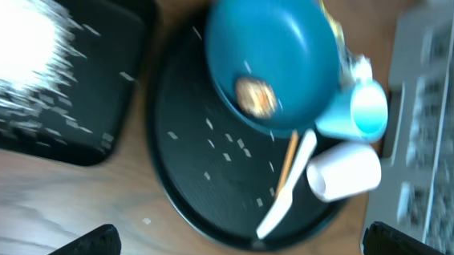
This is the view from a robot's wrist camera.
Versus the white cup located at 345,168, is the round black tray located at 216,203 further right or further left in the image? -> left
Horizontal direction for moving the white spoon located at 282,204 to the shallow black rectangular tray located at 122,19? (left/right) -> left
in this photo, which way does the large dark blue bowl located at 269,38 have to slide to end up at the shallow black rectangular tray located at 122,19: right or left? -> left
